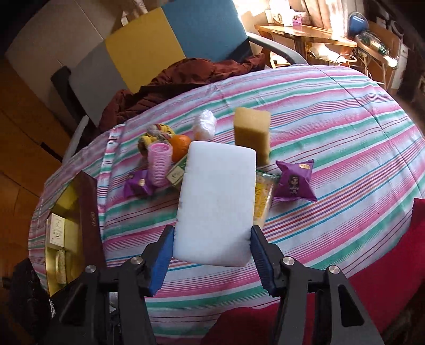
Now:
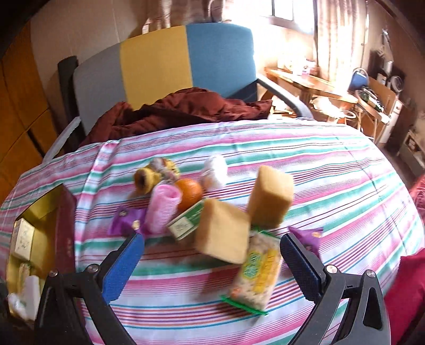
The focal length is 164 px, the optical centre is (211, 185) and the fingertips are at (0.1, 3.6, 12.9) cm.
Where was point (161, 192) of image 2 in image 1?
[153, 150]
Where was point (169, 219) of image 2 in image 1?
[166, 170]
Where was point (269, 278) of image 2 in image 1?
[257, 211]
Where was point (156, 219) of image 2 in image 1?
[155, 172]
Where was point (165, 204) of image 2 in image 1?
[158, 158]
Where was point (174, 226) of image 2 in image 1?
[170, 175]
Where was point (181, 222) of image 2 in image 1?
[175, 170]
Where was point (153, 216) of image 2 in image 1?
[152, 171]
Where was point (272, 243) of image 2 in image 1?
[258, 177]
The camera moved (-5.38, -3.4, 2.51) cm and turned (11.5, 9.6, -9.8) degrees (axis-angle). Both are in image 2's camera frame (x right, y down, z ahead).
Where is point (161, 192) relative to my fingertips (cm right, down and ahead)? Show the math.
Same point in image 1: (153, 150)
Lens distortion: small
With the camera's turn undone = (153, 150) rotated by (-11.5, -9.6, 9.8) degrees = (127, 170)
Parallax in x = 127 - 161 = -34 px
Pixels from centre = 127 - 211 = -84 px
Depth = (focal length * move right - pixels from centre * move ahead) / parallax = (164 * (-5.38) - (-84) * 2.51) / (-34) = (-882.32 - (-210.84)) / (-34) = -671.48 / (-34) = 19.7 cm
Right of the camera ~ -6.2 cm
Down from the camera ~ 0.9 cm
From the fingertips = (right, down, depth) - fingertips = (-6.2, 0.9, 19.7) - (0.1, 3.6, 12.9) = (-6.3, -2.7, 6.8) cm
Between the fingers? no
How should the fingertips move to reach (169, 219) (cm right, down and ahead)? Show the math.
Same point in image 1: (166, 170)
Lens distortion: small
With the camera's turn undone = (166, 170) rotated by (-11.5, -9.6, 9.8) degrees = (136, 193)
Parallax in x = 136 - 169 = -33 px
Pixels from centre = 136 - 211 = -75 px
Depth = (focal length * move right - pixels from centre * move ahead) / parallax = (164 * (-5.38) - (-75) * 2.51) / (-33) = (-882.32 - (-188.25)) / (-33) = -694.07 / (-33) = 21.0 cm
Right of the camera ~ -5.6 cm
Down from the camera ~ 4.4 cm
From the fingertips = (right, down, depth) - fingertips = (-5.6, 4.4, 21.0) - (0.1, 3.6, 12.9) = (-5.7, 0.8, 8.1) cm
Between the fingers? no
